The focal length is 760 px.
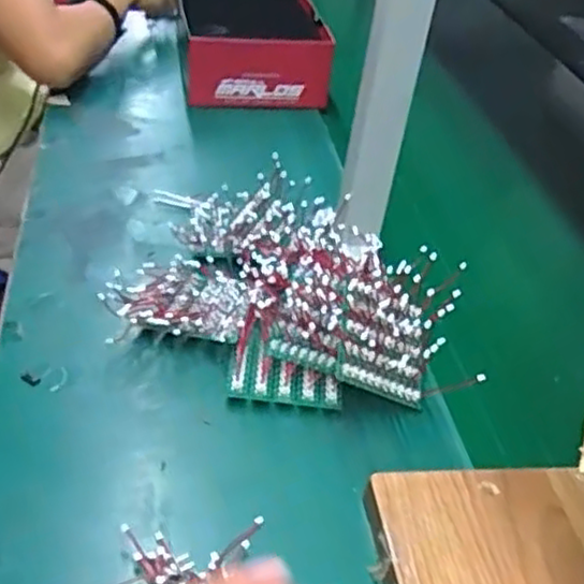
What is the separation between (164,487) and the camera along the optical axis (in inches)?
20.14

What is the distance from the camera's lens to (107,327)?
628 mm

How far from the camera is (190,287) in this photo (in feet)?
2.00

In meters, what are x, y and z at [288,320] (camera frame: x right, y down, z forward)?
(-0.003, 0.022, 0.588)

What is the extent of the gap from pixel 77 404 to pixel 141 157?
387 millimetres

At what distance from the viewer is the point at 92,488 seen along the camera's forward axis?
50.0 cm

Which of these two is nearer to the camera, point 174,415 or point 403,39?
point 174,415

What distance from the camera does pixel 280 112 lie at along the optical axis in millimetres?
1009

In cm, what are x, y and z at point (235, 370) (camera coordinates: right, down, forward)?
(-4.4, 6.1, 58.3)

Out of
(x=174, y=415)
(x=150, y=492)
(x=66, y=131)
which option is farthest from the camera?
(x=66, y=131)

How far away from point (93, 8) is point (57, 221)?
373 millimetres

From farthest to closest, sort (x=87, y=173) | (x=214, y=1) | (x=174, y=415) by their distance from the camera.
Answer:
(x=214, y=1) → (x=87, y=173) → (x=174, y=415)

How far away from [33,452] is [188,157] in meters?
0.47

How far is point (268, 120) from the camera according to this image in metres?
1.01

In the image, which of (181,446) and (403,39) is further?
(403,39)

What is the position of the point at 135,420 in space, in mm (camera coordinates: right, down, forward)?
(-115, 94, 553)

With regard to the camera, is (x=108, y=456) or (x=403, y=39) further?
(x=403, y=39)

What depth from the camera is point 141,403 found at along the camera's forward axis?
1.862 ft

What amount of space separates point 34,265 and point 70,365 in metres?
0.14

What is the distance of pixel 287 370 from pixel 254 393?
0.03m

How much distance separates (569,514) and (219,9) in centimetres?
90.5

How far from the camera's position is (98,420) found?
549 mm

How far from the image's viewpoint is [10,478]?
0.49 meters
